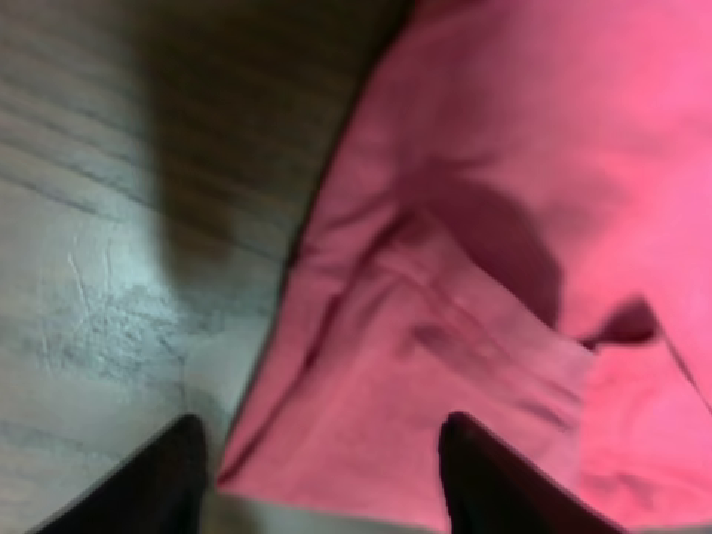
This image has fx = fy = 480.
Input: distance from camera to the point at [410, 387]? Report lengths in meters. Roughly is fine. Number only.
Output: 0.16
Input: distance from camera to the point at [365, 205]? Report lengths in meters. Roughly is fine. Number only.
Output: 0.13
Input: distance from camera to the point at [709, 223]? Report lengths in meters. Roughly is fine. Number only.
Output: 0.16
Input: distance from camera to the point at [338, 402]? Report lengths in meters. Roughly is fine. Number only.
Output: 0.15
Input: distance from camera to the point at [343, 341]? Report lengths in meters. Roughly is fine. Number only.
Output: 0.14
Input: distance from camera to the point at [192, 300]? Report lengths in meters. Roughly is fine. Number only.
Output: 0.13
